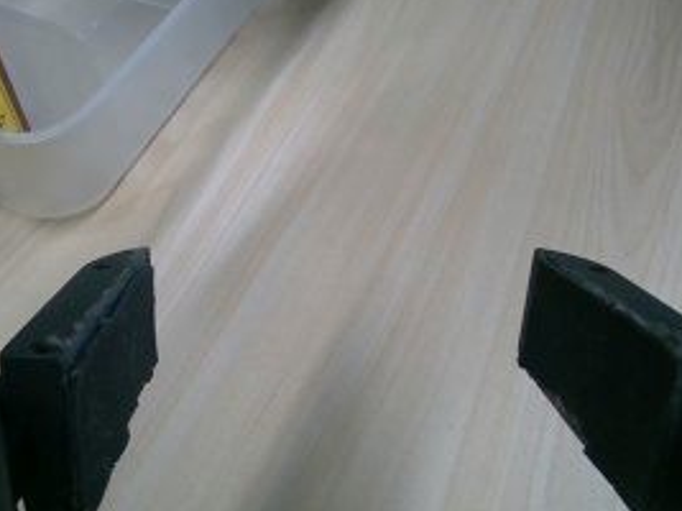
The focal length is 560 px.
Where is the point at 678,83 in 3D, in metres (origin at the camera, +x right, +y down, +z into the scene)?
(0.163, -0.084, 0.283)

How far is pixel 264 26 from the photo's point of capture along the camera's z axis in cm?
27.2

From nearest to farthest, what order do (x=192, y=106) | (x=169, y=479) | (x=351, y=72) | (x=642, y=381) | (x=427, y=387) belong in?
1. (x=642, y=381)
2. (x=169, y=479)
3. (x=427, y=387)
4. (x=192, y=106)
5. (x=351, y=72)

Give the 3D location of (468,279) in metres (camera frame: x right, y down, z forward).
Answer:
(0.045, 0.009, 0.205)

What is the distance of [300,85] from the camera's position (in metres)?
0.251

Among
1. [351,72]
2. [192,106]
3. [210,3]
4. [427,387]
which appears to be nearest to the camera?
[427,387]

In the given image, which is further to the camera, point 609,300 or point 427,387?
point 427,387

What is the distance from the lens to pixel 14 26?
16.2 centimetres

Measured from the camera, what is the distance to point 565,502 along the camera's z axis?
0.548 feet

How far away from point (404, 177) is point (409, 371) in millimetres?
83

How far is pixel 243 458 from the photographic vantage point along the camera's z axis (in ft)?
0.530

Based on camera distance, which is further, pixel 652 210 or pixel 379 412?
pixel 652 210

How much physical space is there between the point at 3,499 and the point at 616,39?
0.331 m

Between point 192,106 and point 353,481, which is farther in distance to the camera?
point 192,106

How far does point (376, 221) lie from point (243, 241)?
0.168ft

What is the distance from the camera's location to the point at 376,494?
6.35 inches

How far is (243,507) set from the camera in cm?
15.4

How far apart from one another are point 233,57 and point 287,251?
0.111 m

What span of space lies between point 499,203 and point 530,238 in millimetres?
19

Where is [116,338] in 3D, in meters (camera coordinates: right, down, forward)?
(-0.032, 0.012, 0.077)

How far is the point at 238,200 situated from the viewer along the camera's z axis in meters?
0.211

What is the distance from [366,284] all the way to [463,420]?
0.179ft

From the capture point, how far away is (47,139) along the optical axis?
0.152 meters
